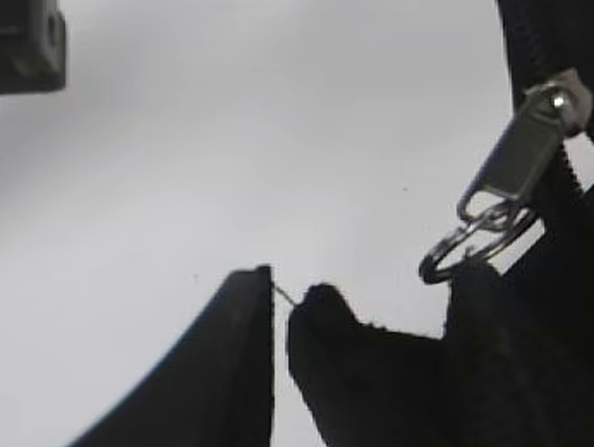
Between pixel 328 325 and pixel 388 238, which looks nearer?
pixel 328 325

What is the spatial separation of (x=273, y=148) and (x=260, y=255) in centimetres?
4.9

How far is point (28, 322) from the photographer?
38.9 centimetres

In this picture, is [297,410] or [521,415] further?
[297,410]

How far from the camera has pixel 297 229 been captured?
362 millimetres

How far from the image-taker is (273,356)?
0.398 feet

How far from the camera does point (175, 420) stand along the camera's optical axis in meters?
0.08

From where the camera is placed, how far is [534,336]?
9.5 cm

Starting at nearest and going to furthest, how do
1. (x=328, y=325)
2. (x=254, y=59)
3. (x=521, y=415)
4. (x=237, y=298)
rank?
(x=521, y=415)
(x=237, y=298)
(x=328, y=325)
(x=254, y=59)

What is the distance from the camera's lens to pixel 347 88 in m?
0.38

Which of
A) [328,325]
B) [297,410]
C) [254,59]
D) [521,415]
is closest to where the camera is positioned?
[521,415]

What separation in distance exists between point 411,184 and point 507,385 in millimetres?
270

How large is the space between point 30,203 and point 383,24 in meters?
0.18

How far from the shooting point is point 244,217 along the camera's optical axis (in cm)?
37.2

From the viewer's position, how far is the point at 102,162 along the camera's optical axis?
0.40 metres

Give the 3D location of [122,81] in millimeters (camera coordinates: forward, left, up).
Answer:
(412, 84, 69)

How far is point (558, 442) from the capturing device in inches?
2.99

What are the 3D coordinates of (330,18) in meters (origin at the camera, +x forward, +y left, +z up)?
(0.389, -0.015, 0.096)

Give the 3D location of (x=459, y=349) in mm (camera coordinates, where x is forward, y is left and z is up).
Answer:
(106, -20, -16)

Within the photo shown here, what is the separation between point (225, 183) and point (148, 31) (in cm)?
9.5

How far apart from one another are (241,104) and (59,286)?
0.11 meters

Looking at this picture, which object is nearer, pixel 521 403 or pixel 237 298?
pixel 521 403

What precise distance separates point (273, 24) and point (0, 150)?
146 mm
